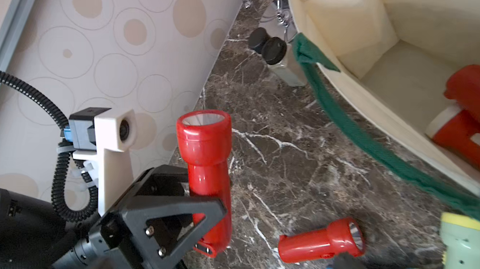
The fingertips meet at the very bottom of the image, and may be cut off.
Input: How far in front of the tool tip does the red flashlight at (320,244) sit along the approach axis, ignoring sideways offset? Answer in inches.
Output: 7.0
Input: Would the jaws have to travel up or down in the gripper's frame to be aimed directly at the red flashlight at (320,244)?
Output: down
